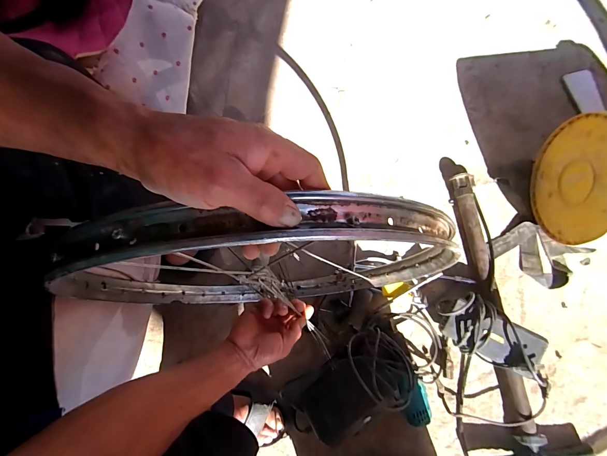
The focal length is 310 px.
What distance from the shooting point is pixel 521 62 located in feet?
2.815

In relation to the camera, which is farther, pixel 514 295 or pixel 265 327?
pixel 514 295

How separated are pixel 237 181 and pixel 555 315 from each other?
83.3 cm

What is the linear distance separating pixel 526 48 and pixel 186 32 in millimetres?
921

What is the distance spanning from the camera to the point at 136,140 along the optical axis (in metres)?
0.185

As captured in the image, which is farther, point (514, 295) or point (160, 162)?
point (514, 295)

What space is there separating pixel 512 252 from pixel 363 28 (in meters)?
0.727

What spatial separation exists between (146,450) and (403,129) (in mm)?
813

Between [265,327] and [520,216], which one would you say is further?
[520,216]

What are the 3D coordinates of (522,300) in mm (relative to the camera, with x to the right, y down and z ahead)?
(504, 166, 710)

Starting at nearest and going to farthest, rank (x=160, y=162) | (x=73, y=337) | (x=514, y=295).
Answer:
(x=160, y=162)
(x=73, y=337)
(x=514, y=295)

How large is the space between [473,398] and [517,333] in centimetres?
18.1

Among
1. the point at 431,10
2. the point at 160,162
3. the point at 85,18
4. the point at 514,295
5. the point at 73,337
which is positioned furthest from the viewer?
the point at 431,10

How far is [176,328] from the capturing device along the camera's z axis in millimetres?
682

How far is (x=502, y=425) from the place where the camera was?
24.76 inches

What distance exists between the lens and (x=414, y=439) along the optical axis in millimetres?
645

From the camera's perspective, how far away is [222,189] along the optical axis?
0.186 meters

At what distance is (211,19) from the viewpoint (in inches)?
34.22

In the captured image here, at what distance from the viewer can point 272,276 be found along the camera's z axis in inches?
17.49

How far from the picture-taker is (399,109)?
0.817m

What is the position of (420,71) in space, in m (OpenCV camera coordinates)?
(0.320, -0.428, 0.844)

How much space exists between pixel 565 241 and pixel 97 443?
84.5cm

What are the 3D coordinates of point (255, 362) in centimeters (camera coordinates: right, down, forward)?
(-7.0, 19.4, 44.5)
